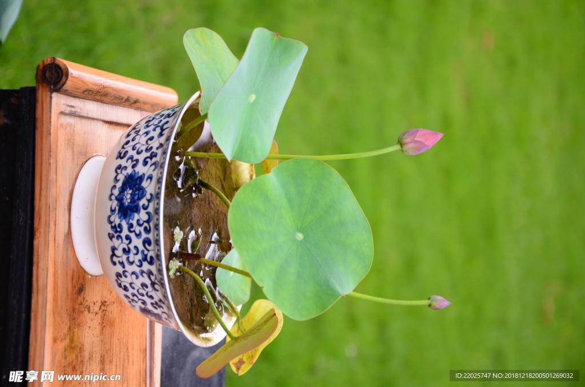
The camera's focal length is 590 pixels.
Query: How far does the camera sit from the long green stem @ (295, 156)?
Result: 19.3 in from the camera.
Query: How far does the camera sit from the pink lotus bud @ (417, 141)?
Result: 19.9 in from the camera.
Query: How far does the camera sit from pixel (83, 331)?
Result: 20.4 in from the camera.
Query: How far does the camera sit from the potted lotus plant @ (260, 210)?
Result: 18.4 in from the camera.
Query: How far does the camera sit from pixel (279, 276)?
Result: 18.2 in from the camera.
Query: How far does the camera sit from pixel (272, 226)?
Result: 18.7 in from the camera.
